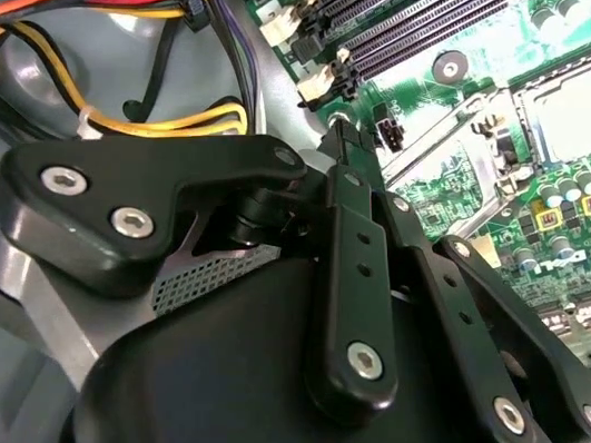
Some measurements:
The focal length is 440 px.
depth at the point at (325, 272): 0.085 meters.
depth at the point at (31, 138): 0.186 meters.
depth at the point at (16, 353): 0.149 meters.
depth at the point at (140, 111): 0.179 meters.
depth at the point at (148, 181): 0.086 meters.
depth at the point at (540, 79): 0.149 meters.
